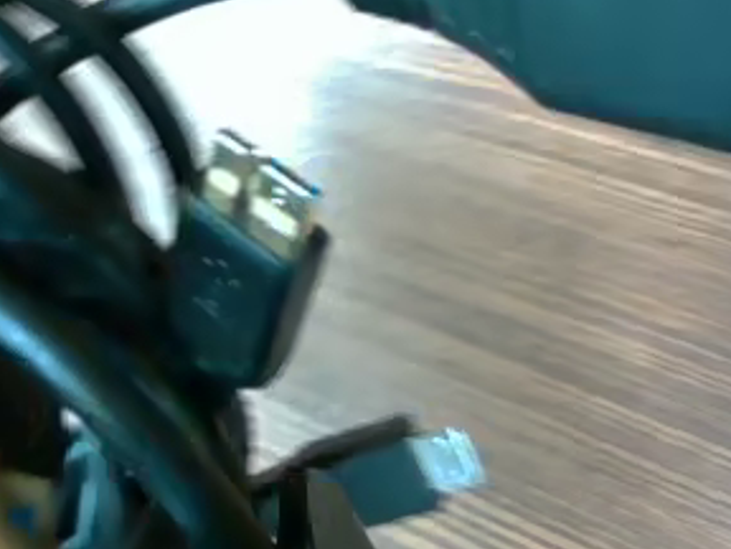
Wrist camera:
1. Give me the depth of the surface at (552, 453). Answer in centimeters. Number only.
27.1
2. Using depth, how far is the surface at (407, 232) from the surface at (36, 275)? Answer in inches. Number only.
7.4
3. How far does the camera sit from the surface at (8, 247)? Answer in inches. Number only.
3.7
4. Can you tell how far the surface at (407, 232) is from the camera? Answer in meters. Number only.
0.275
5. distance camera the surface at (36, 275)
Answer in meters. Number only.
0.094
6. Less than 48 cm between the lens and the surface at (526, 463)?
Yep.
